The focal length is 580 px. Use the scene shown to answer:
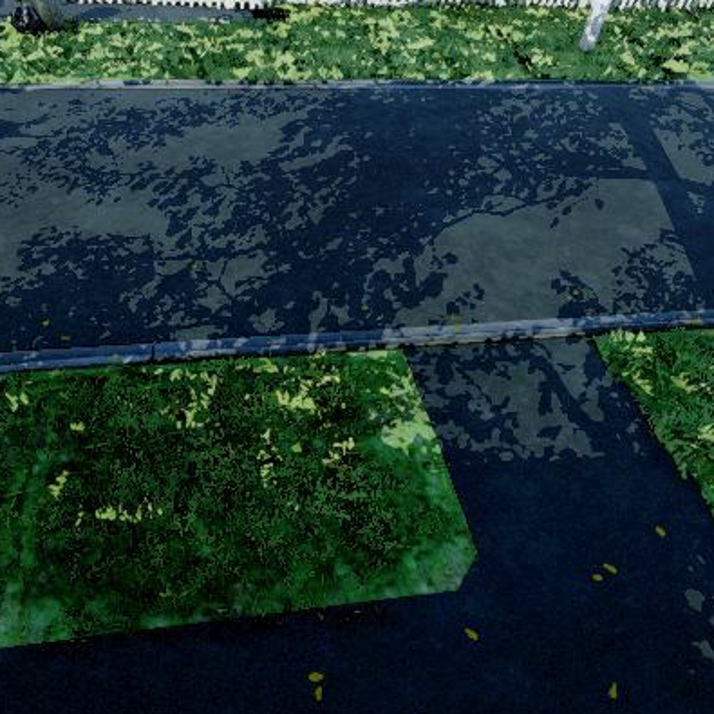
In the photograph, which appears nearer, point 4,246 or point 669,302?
point 4,246

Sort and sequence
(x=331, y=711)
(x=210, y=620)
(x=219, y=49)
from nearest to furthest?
(x=331, y=711) < (x=210, y=620) < (x=219, y=49)

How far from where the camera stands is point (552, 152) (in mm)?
10173

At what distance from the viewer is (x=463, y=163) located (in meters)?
9.61

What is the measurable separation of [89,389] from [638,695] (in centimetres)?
532

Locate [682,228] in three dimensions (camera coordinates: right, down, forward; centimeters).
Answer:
(473, -188, 893)

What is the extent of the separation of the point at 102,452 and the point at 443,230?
213 inches

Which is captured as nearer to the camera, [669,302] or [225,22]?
[669,302]

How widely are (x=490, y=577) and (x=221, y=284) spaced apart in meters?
4.41

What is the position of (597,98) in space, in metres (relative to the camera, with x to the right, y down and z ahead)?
(4.72, -5.14, 11.99)

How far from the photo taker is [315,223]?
26.4 ft

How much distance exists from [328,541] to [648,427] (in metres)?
3.53

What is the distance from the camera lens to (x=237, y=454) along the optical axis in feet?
17.2

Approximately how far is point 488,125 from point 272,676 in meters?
9.69

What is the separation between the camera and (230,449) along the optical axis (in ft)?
17.3

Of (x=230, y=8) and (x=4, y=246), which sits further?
(x=230, y=8)

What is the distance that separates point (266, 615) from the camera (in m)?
4.30

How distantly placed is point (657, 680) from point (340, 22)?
538 inches

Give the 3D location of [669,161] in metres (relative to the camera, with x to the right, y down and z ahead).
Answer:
(5.27, -3.32, 10.36)

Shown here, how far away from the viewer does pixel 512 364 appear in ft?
21.6

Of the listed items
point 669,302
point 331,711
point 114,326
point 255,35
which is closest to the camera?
point 331,711

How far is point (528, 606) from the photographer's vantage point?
182 inches

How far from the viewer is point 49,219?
7.45 meters
